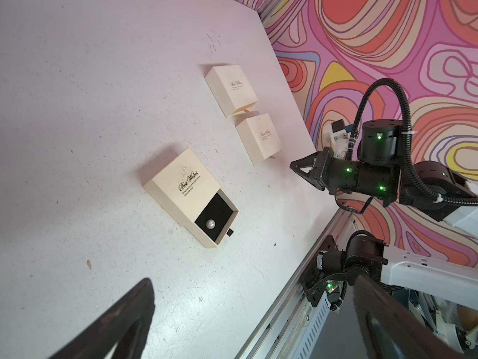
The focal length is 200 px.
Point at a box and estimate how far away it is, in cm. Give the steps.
Location: (183, 187)
Opposite edges: (165, 166), (225, 235)
Apparent span = sqrt((225 - 165)^2 + (235 - 166)^2) = 91 px
Physical span ≈ 13.2 cm
Depth = focal length * physical span / apparent span = 200 * 13.2 / 91 = 29.0 cm
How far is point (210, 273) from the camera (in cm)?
31.3
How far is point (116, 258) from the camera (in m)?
0.239
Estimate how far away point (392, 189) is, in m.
0.344
